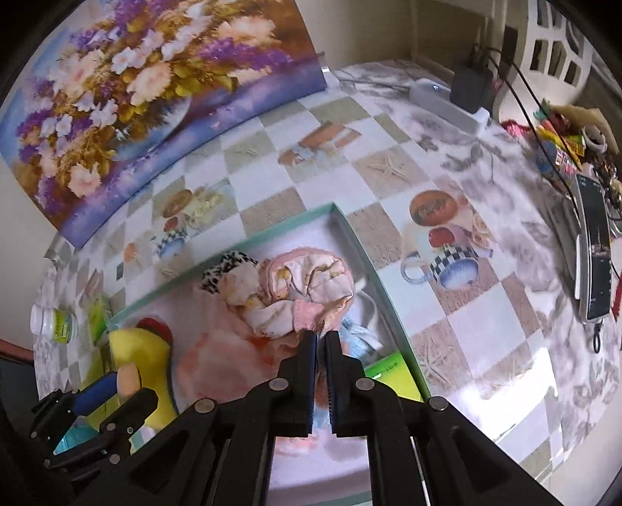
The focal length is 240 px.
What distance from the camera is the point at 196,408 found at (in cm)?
6.3

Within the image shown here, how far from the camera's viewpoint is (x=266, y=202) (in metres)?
0.244

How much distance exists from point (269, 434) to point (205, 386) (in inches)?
3.99

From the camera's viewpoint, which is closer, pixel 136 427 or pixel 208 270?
pixel 136 427

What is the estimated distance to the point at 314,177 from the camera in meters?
0.243

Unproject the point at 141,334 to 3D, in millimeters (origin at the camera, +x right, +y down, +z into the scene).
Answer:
(-159, 55, 171)

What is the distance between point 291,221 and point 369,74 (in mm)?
344

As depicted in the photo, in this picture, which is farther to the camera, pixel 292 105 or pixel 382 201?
pixel 292 105

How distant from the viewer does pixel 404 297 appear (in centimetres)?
18.8

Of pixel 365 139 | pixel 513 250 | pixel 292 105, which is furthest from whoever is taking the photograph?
pixel 292 105

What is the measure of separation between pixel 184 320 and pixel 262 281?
0.449ft

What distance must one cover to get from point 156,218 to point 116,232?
118mm

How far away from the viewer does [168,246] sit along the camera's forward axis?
0.840 feet

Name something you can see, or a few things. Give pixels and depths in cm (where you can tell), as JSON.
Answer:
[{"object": "bundled pink cloth", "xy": [300, 287], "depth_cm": 12.9}, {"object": "yellow plush", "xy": [135, 357], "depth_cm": 16.3}, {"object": "phone", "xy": [594, 249]}]

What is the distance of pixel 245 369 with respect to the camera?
122 mm

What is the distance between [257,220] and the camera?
9.42 inches

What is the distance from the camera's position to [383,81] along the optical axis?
28.8cm

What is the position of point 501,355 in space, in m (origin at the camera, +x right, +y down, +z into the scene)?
(0.163, 0.071, 0.152)
